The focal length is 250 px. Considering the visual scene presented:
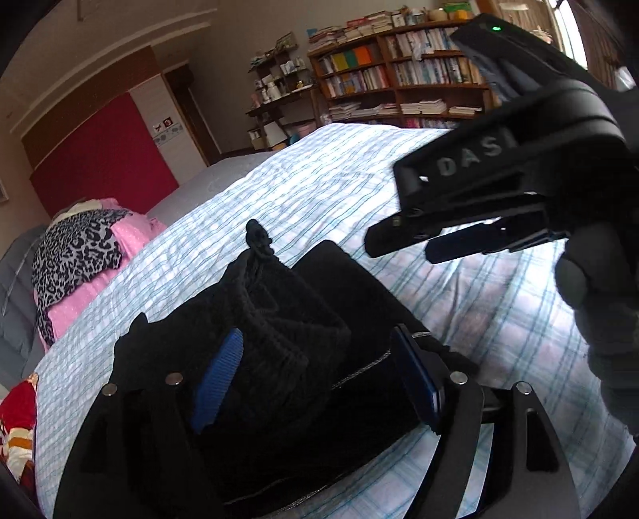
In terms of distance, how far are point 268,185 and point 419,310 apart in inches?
16.82

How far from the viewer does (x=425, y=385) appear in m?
0.068

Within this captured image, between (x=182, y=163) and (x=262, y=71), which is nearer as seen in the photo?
(x=262, y=71)

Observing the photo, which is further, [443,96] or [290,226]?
[443,96]

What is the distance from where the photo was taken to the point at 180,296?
33.7 cm

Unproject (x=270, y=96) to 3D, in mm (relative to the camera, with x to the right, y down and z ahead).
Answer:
(-565, -2061, 2465)

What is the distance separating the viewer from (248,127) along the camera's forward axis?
359.1 cm

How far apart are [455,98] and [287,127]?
239.0 centimetres

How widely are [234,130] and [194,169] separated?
132.1 centimetres

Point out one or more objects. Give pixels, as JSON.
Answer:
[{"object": "waistband", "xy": [280, 319]}]

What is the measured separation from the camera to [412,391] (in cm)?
7.7

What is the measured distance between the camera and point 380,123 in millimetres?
2010

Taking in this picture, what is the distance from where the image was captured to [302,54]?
6.756 feet

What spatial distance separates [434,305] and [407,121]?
2.172 m

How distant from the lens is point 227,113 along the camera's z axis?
3736 millimetres

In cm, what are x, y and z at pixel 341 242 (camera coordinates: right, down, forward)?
(2.9, -2.4, 28.7)

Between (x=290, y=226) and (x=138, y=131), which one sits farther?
(x=138, y=131)

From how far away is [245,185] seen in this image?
0.545 meters
